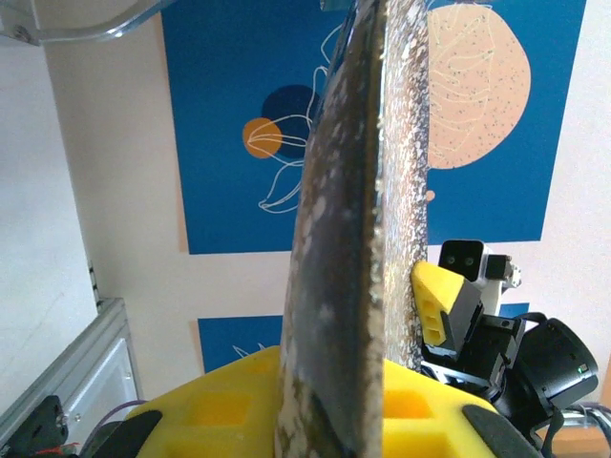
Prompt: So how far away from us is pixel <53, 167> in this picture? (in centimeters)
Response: 47.3

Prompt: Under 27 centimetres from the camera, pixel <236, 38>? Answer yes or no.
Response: no

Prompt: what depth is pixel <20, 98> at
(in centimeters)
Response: 41.7

